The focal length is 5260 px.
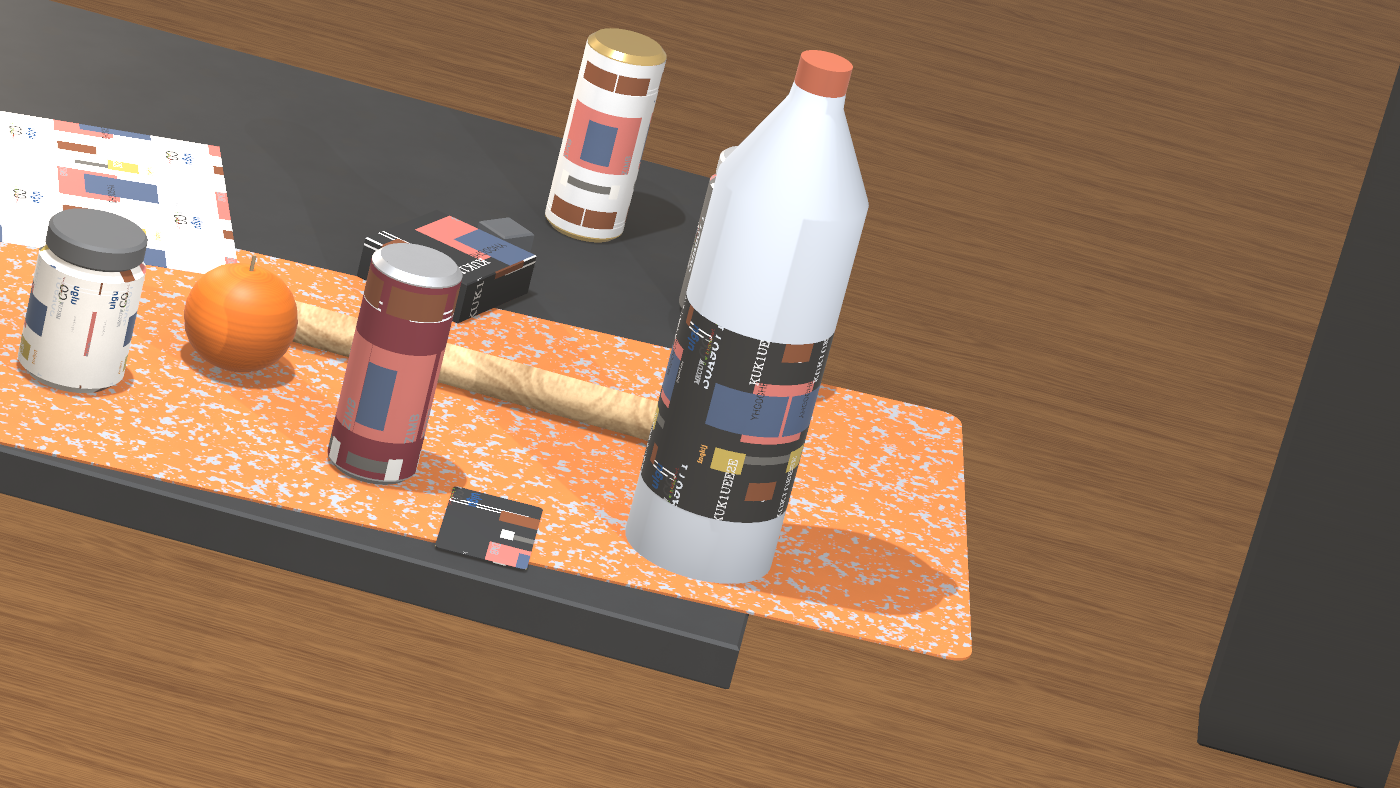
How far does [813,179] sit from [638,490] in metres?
0.23

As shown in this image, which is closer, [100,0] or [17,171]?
[17,171]

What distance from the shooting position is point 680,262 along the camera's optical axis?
136.39 inches

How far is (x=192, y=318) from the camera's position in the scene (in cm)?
311.6

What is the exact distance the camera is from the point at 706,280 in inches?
117.25

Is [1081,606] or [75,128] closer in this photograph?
[75,128]

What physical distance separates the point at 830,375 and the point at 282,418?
8.537 ft

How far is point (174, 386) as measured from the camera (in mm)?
3102

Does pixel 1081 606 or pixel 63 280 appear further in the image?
pixel 1081 606

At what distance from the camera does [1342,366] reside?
489.7cm

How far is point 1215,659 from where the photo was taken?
5102 millimetres

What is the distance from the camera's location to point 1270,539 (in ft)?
16.31

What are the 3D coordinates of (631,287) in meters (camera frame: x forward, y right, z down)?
(3.406, -0.044, -0.069)

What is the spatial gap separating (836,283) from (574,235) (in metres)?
0.51

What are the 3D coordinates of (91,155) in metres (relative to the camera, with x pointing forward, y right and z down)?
(3.388, -0.392, -0.154)

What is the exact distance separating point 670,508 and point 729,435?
61 millimetres

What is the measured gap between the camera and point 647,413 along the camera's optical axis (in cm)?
317.5
